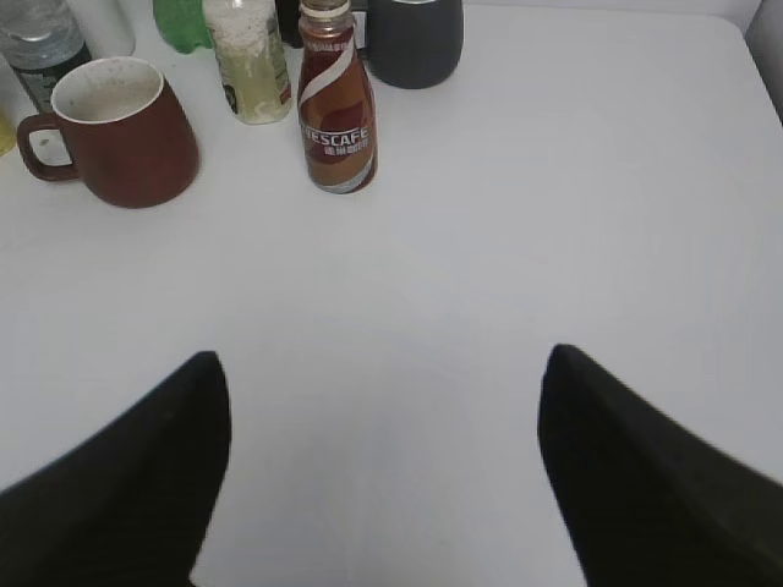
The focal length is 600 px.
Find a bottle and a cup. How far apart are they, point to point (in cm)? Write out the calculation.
Bottle: at (335, 92), depth ≈ 40.1 cm
Cup: at (140, 129), depth ≈ 41.1 cm
Gap across the image ≈ 13.6 cm
Depth gap = 41.1 - 40.1 = 1.0 cm
Distance = √(gap across the image² + depth gap²) = √(13.6² + 1.0²) = 13.6 cm
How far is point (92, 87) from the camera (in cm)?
44.8
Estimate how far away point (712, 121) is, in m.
0.516
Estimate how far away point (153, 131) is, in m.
0.419
